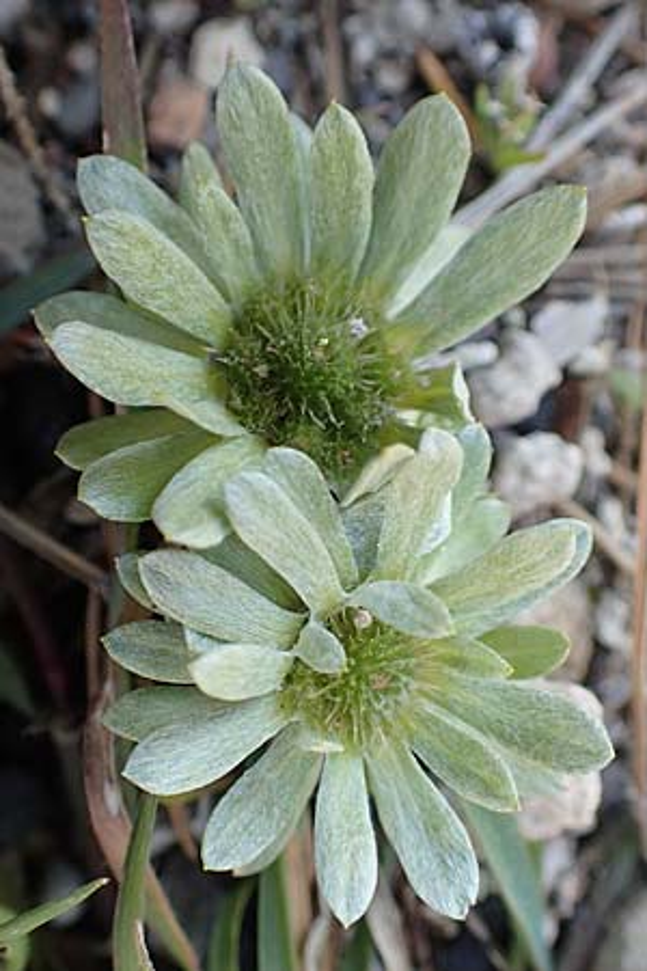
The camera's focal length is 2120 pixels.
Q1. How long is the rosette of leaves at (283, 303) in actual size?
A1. ~0.026 m

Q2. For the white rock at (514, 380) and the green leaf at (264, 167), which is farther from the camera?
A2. The white rock

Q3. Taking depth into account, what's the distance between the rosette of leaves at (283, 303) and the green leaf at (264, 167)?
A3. ~0.007 m

